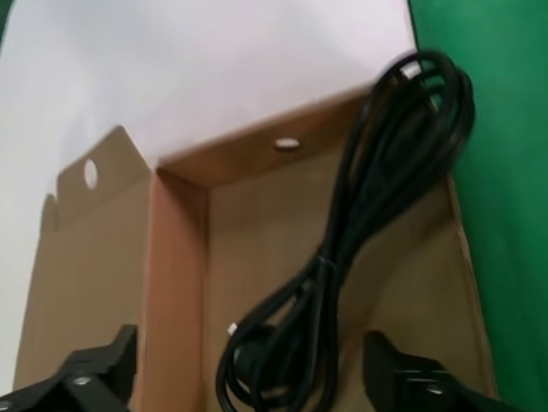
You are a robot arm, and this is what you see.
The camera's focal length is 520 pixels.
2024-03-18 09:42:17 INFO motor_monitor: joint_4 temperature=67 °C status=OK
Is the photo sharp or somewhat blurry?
The photo is somewhat blurry, with soft edges and little fine detail.

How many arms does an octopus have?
Eight arms

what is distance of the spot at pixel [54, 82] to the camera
Seen from the camera, the spot at pixel [54, 82] lies at a depth of 530 millimetres.

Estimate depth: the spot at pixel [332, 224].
The z-distance from the camera to the spot at pixel [332, 224] is 257 millimetres.

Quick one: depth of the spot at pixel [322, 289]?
In this image, the depth of the spot at pixel [322, 289] is roughly 259 millimetres.

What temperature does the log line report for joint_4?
The log line reports a temperature of 67 °C for joint_4.

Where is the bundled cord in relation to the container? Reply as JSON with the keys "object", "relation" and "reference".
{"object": "cord", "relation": "in", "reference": "cardboard box"}

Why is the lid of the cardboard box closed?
The lid isn't closed; the box is open and its inside is visible.

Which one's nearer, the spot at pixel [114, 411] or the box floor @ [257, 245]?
Comparing the spot at pixel [114, 411] and the box floor @ [257, 245], the smaller distance from the camera belongs to the spot at pixel [114, 411].

